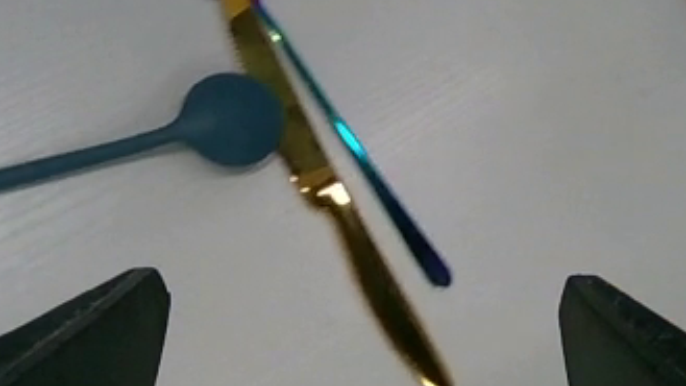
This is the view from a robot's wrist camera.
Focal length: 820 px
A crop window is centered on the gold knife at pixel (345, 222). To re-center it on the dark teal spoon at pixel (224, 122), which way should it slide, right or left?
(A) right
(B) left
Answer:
B
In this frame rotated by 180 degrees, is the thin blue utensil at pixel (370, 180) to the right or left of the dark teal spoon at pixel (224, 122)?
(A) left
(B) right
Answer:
A
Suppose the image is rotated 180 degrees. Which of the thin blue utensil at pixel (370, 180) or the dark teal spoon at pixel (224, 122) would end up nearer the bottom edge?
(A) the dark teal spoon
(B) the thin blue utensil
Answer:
A
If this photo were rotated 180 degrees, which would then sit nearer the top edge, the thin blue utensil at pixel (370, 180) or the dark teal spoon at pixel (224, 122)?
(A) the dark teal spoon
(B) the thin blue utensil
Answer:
B
